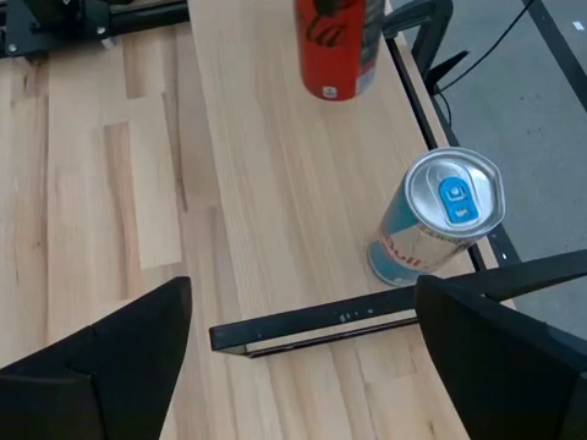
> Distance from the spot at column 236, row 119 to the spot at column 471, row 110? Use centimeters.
Roughly 127.3 centimeters.
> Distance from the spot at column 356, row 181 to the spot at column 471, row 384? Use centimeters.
Roughly 28.7 centimeters.
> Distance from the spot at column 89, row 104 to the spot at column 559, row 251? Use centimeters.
Roughly 134.0 centimeters.
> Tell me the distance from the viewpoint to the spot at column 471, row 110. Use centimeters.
Roughly 142.6 centimeters.
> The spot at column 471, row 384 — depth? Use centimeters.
Roughly 8.4 centimeters.
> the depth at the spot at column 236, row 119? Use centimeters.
Roughly 38.7 centimeters.
